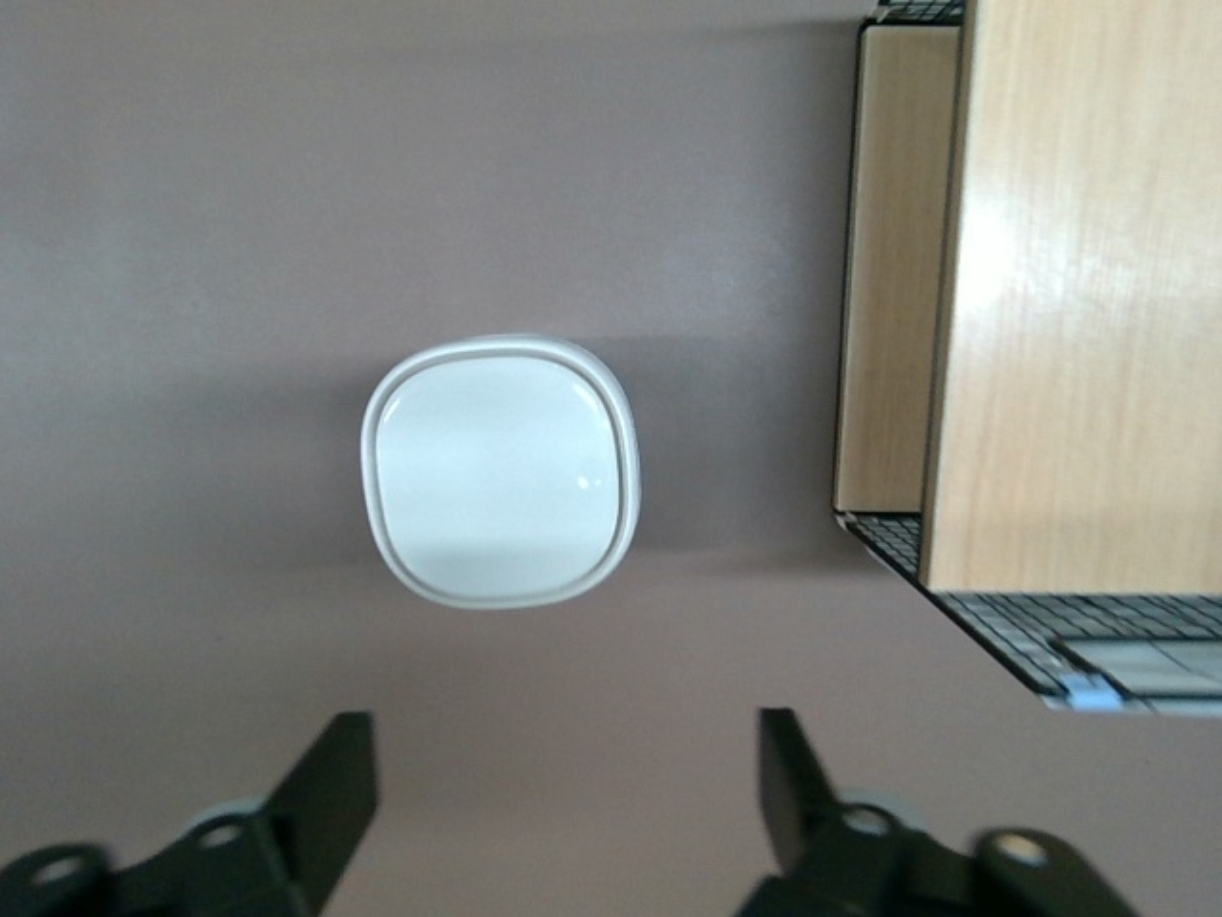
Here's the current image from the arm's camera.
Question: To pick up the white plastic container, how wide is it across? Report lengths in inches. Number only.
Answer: 5.1

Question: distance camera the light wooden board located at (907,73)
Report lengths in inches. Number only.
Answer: 16.9

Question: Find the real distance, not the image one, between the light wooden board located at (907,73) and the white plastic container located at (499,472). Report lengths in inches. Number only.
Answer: 13.2

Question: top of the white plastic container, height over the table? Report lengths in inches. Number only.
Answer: 5.4

